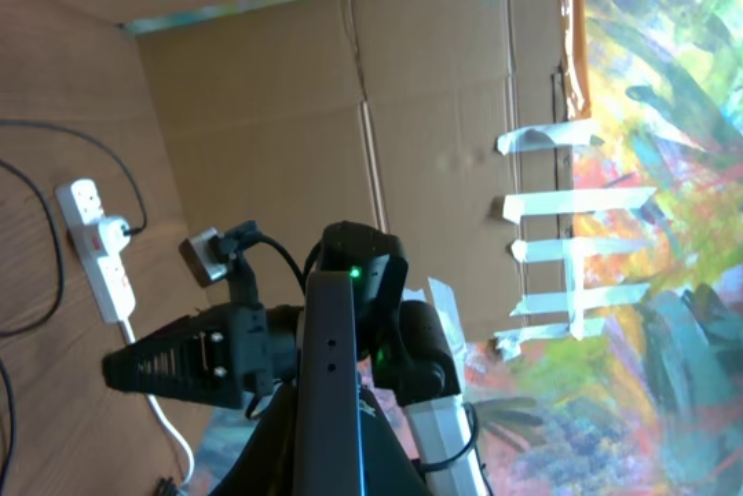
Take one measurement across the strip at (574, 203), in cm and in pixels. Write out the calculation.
Real size ≈ 32.4 cm
Endpoints: (502, 209), (649, 198)
Size in the image = √((649 − 502)² + (209 − 198)²) = 147 px
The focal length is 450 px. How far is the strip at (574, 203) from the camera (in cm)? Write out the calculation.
Distance = focal length × real size ÷ size in the image = 450 × 32.4 ÷ 147 = 99.2 cm
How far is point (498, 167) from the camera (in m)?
0.954
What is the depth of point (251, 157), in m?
0.965
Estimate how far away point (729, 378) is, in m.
1.103
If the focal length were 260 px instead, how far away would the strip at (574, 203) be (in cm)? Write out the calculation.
Distance = focal length × real size ÷ size in the image = 260 × 32.4 ÷ 147 = 57.3 cm
